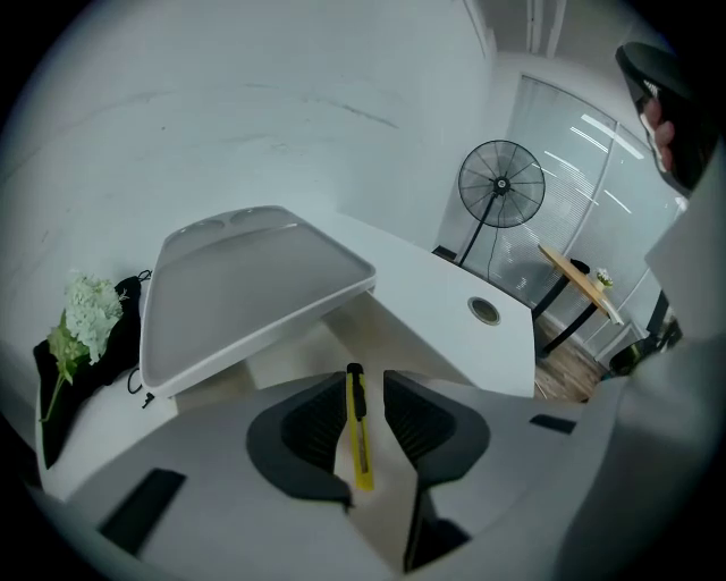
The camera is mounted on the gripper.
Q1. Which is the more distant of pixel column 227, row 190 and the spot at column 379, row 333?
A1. Pixel column 227, row 190

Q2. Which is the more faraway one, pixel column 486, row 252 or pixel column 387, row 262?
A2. Pixel column 486, row 252

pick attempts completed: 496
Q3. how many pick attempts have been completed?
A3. 496 pick attempts have been completed.

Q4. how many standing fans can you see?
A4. just one

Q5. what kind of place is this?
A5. it's an indoor room with white walls and a white table or desk.

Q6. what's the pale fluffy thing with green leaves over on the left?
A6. a flower, maybe artificial

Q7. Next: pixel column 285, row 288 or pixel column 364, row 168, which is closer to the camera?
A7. Pixel column 285, row 288

